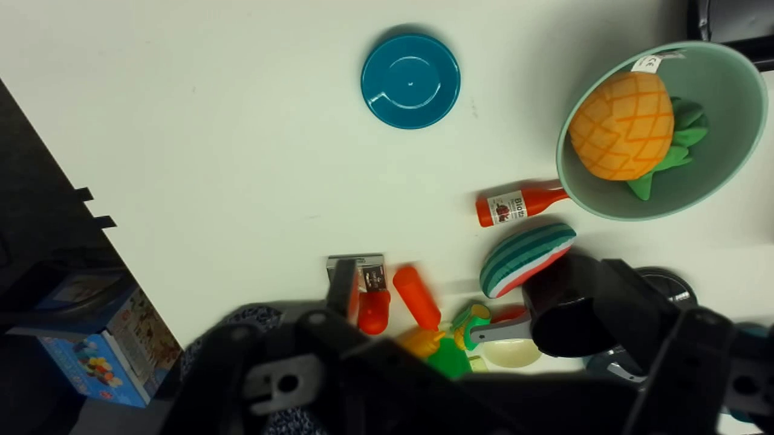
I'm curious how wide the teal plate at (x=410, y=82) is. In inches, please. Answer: 3.9 inches or so.
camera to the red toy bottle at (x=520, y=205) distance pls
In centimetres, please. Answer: It's 49.3 centimetres away.
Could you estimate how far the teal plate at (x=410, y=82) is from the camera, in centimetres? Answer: Somewhere near 44.8 centimetres.
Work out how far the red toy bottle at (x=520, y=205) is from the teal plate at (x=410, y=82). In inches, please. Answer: Approximately 7.1 inches.
